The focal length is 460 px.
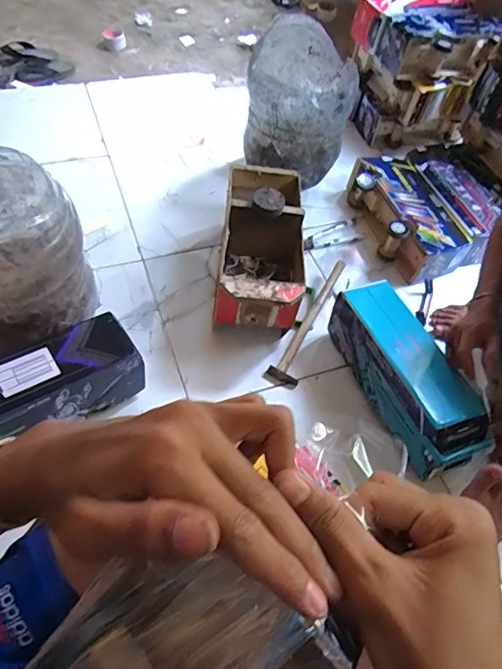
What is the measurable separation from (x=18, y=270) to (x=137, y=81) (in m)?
1.052

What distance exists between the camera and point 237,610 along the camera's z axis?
7.93 inches

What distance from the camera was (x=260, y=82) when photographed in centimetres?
103.9

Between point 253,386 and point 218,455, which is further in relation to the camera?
point 253,386

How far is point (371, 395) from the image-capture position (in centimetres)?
87.8

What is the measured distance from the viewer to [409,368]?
79.7 cm

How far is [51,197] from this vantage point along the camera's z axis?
0.713 m

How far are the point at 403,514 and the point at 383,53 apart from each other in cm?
136.0

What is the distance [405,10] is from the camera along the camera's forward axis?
123.1cm

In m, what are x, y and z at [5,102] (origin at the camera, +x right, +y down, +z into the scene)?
(-0.732, -0.691, 1.381)

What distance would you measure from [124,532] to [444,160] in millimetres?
1312

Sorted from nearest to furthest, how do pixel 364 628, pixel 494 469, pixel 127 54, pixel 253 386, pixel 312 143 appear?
1. pixel 364 628
2. pixel 494 469
3. pixel 253 386
4. pixel 312 143
5. pixel 127 54

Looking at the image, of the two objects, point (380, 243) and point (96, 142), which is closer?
point (380, 243)

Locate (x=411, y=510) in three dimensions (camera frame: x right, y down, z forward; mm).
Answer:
(76, 83, 218)

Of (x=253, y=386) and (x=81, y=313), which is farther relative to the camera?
(x=253, y=386)

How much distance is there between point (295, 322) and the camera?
3.256 ft

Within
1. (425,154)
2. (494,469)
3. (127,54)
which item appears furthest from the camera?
(127,54)

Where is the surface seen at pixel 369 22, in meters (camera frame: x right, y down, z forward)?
(0.328, -0.865, 1.289)

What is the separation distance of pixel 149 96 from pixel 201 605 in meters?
1.501

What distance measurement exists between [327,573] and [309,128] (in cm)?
104.6

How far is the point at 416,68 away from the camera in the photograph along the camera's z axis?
121.0cm

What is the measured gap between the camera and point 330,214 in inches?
47.40

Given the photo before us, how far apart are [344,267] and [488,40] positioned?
75.8 centimetres
